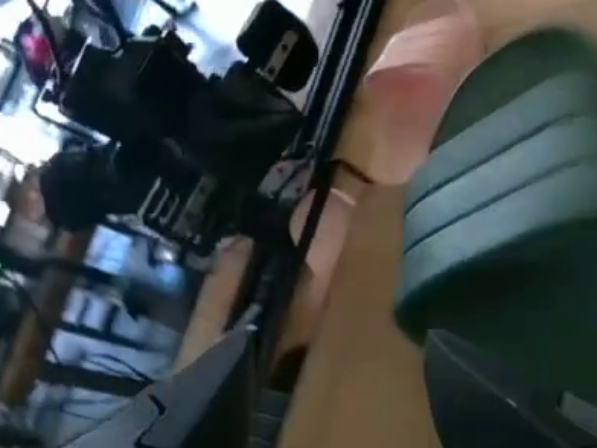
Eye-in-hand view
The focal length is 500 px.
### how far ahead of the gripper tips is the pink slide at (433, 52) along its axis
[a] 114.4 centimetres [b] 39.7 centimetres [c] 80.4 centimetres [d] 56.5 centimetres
[b]

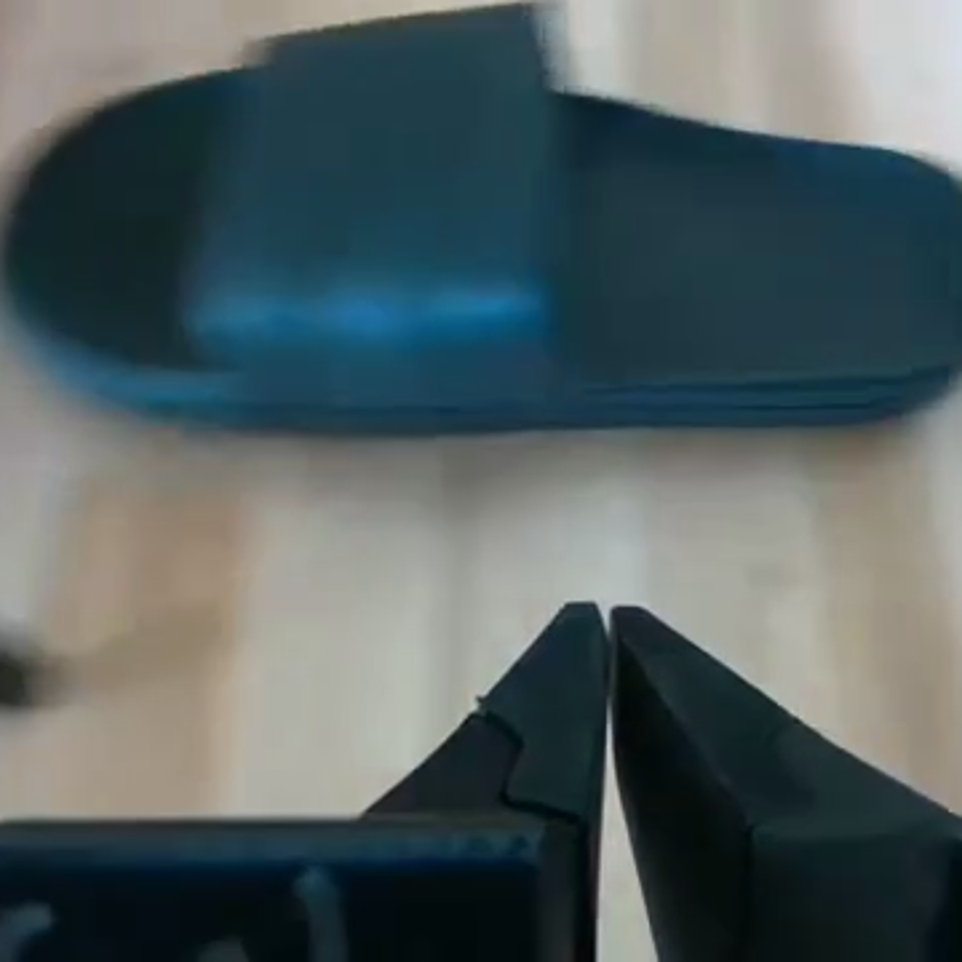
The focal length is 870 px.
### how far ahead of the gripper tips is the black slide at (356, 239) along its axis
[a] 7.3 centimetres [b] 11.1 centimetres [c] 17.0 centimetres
[a]

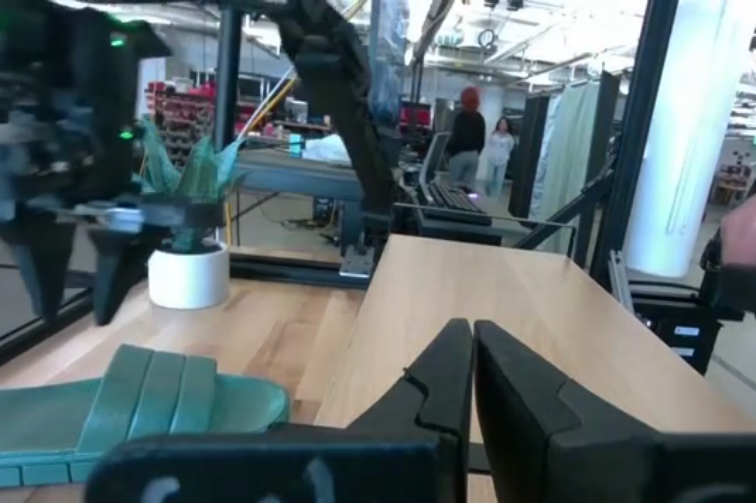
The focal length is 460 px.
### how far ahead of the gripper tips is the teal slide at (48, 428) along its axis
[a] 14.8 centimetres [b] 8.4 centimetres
[a]

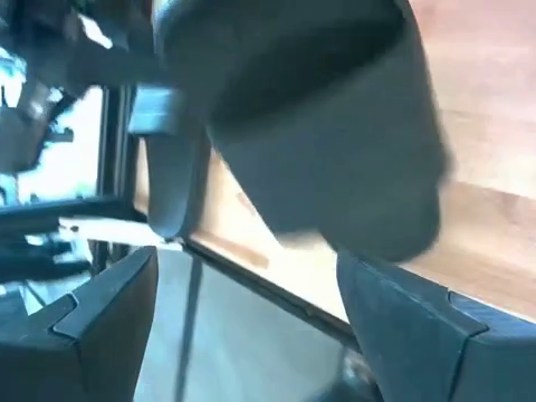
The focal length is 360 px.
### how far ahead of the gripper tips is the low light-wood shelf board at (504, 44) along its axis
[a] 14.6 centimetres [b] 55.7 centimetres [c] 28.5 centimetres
[a]

